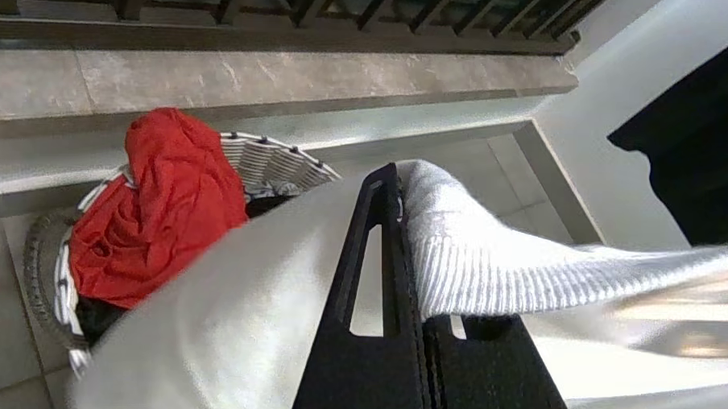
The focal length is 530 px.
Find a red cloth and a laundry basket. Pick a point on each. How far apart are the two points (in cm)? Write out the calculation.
Red cloth: pixel (148, 227), depth: about 50.5 cm
Laundry basket: pixel (266, 161), depth: about 68.9 cm
Difference in the image plane: about 11.3 cm
Depth difference = 68.9 - 50.5 = 18.4 cm
Total distance = sqrt(difference in the image plane^2 + depth difference^2) = sqrt(11.3^2 + 18.4^2) = 21.6 cm
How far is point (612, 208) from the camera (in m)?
1.47
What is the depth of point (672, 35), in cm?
122.0
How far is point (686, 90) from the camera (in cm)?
114.1
